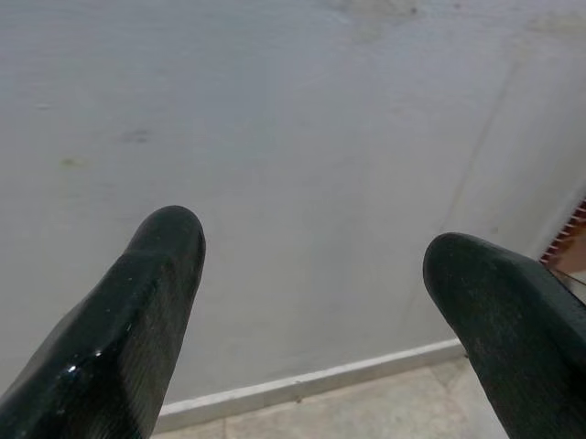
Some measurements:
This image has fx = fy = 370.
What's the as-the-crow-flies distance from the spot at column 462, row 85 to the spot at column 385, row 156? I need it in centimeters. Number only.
13.0
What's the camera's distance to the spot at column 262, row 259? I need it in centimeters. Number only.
55.6
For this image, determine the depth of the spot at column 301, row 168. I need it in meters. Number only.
0.475
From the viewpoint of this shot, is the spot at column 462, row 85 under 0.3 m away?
No.
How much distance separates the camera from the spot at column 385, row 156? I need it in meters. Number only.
0.506
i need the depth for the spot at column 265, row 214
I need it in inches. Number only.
19.8
